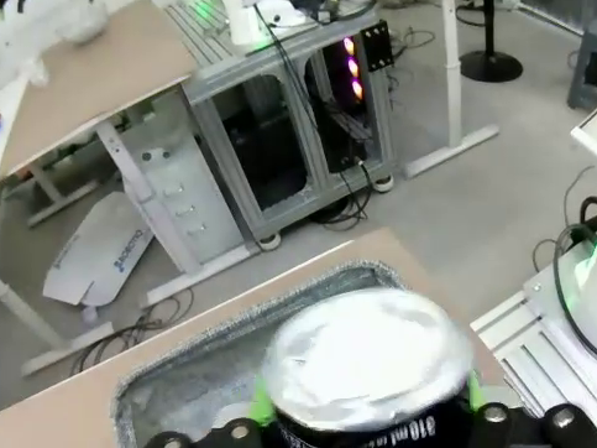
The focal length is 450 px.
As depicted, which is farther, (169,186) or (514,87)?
(514,87)

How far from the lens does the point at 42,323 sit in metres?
1.360

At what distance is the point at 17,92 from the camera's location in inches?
54.53

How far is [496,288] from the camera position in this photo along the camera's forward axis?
129.8 centimetres

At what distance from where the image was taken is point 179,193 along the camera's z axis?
4.694 feet

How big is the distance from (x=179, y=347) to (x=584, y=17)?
9.520ft

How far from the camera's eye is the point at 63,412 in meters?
0.371

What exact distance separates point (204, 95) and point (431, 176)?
37.10 inches

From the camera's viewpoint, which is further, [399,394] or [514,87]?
[514,87]

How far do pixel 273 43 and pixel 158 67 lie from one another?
0.316m

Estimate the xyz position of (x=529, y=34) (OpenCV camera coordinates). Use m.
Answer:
(1.425, -1.178, 2.342)

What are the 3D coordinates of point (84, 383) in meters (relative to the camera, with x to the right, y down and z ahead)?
(-0.213, 0.157, 0.392)

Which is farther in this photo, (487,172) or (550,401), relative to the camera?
(487,172)

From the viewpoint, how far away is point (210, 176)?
145.2cm

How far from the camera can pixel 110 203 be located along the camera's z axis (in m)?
1.978

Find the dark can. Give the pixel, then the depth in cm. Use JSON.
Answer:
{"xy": [367, 358], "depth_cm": 10.7}

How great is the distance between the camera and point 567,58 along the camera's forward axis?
210.1 cm

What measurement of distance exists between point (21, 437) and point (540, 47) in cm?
281.6
